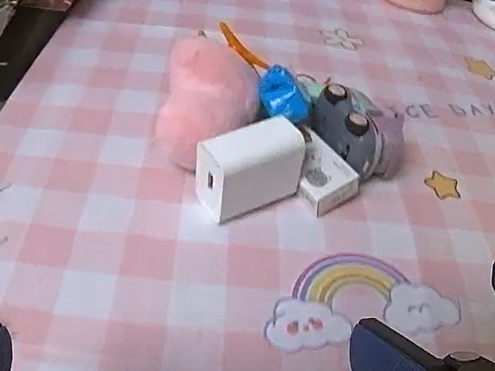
> Nudging the white box at [326, 184] so it sits nearer the image's vertical centre line means moving it which way, left or right?
Options: right | left
left
> If the white box at [326, 184] were dragged vertically to the bottom of the photo, would the bottom-right quarter contain it?
Options: no | yes
yes
